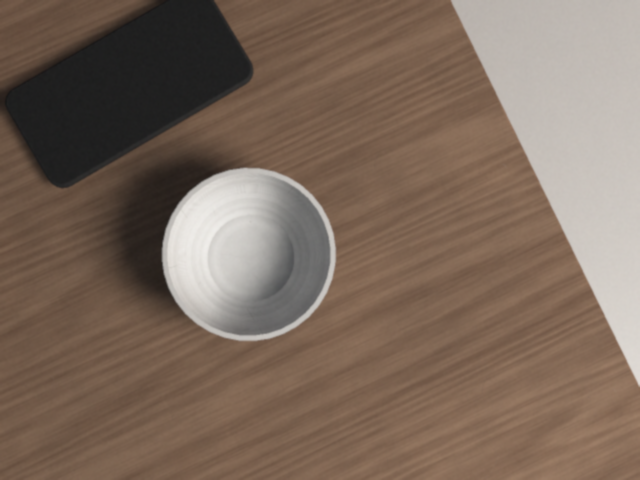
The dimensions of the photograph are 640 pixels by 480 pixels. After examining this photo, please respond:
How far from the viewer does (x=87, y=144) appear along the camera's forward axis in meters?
0.723

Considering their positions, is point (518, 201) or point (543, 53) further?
point (543, 53)

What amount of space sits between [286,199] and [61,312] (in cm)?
15.9

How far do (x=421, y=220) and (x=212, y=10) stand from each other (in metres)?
0.189

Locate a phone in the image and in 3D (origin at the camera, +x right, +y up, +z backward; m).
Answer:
[128, 88], at (-0.121, 0.096, -0.727)

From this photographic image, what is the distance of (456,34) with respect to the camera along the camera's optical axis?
0.745 m

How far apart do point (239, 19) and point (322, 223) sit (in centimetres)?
15.0

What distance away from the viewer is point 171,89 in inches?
28.64

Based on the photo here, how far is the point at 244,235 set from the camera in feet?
2.380

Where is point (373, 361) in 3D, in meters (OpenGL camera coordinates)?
(0.034, -0.077, -0.725)

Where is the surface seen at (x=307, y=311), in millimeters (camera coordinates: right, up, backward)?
(-7, -43, -686)

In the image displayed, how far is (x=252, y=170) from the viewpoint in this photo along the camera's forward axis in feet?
2.270

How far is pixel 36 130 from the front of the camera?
2.371ft

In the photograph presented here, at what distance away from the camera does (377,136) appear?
0.737 m

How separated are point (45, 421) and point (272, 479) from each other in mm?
146

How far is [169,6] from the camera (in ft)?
2.401

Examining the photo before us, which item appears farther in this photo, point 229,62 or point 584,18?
point 584,18
